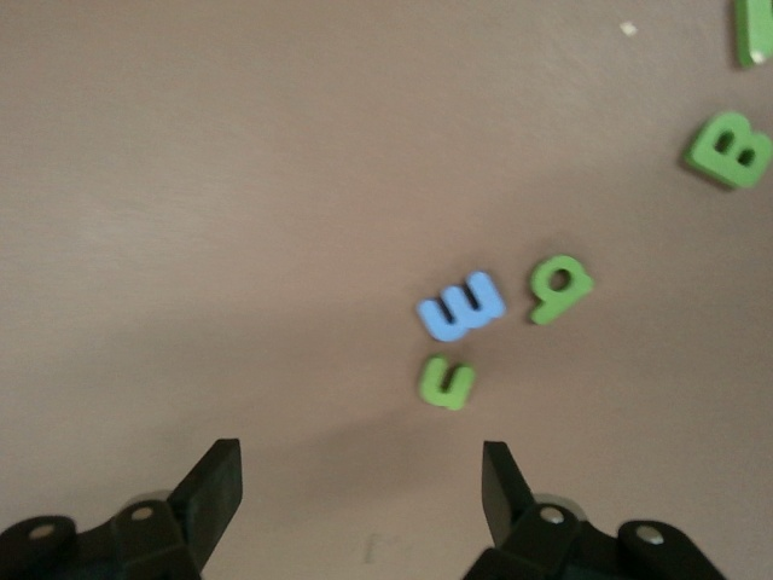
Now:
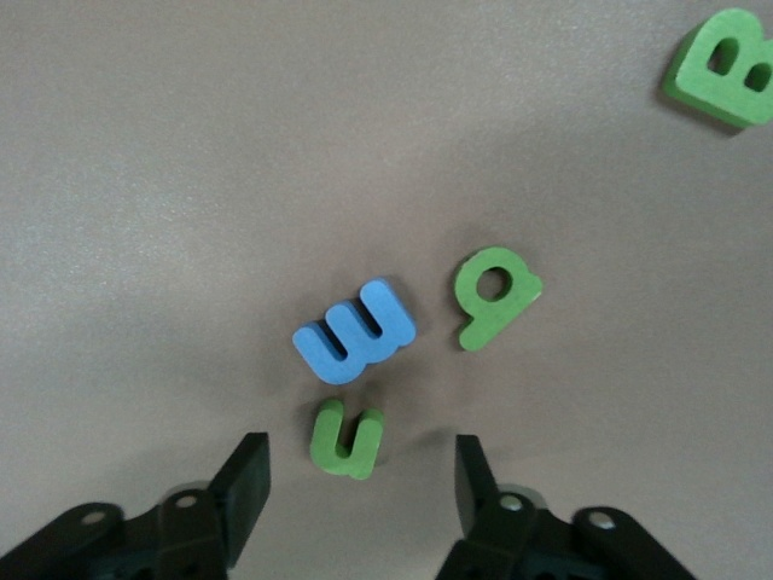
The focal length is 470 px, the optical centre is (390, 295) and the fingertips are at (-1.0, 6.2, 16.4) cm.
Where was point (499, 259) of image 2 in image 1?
[564, 263]
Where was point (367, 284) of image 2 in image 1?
[472, 274]
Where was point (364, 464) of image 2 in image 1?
[458, 399]
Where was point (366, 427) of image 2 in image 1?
[462, 372]
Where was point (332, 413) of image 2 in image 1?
[439, 361]
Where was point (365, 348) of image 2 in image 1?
[468, 317]
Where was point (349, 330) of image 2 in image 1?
[457, 304]
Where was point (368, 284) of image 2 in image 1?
[473, 274]
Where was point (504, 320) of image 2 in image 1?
[565, 305]
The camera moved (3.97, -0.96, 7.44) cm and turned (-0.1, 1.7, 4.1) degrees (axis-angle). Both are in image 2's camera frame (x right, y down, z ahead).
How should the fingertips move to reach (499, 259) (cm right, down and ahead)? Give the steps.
In image 1: (564, 263)
Lens distortion: small
Corrected for the turn = (564, 263) rotated by (0.1, -1.7, -4.1) degrees = (546, 251)
Shift in x = 546 - 499 = 47 px
Pixels from centre = 546 - 390 = 156 px
Depth = (focal length × move right - pixels from centre × move ahead) / shift = (470 × 3.97 - 156 × 7.44) / 47 = (1865.9 - 1160.64) / 47 = 705.26 / 47 = 15.0 cm
Right of the camera = (x - centre x) × depth / focal length = (499 - 390) × 15.0 / 470 = 3.5 cm
Down from the camera = (y - centre y) × depth / focal length = (259 - 295) × 15.0 / 470 = -1.1 cm
Offset = (right, down, depth) - fingertips = (3.5, -1.1, 15.0) - (-1.0, 6.2, 16.4) = (4.5, -7.3, -1.4) cm
If I closed now, would that point be between the fingertips? no
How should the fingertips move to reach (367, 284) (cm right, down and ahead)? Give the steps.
In image 1: (472, 274)
Lens distortion: small
Corrected for the turn = (472, 274) rotated by (0.1, -1.7, -4.1) degrees = (456, 268)
Shift in x = 456 - 367 = 89 px
Pixels from centre = 456 - 390 = 66 px
Depth = (focal length × move right - pixels from centre × move ahead) / shift = (470 × 3.97 - 66 × 7.44) / 89 = (1865.9 - 491.04) / 89 = 1374.86 / 89 = 15.4 cm
Right of the camera = (x - centre x) × depth / focal length = (367 - 390) × 15.4 / 470 = -0.8 cm
Down from the camera = (y - centre y) × depth / focal length = (284 - 295) × 15.4 / 470 = -0.4 cm
Offset = (right, down, depth) - fingertips = (-0.8, -0.4, 15.4) - (-1.0, 6.2, 16.4) = (0.2, -6.6, -1.0) cm
If I closed now, would that point be between the fingertips? no
